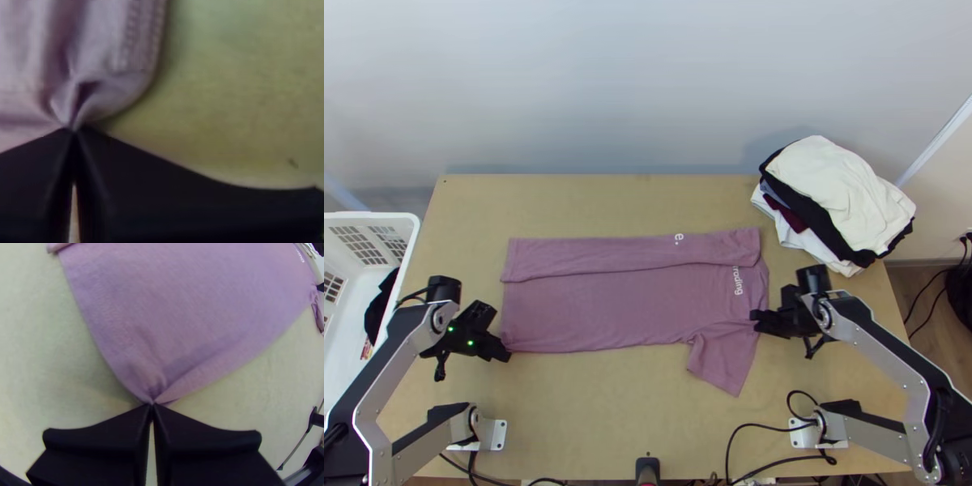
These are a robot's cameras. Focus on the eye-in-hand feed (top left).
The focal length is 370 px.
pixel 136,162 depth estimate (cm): 7
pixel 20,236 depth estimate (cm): 4
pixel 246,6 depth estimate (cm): 10
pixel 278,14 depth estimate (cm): 9
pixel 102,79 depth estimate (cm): 10
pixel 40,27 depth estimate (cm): 10
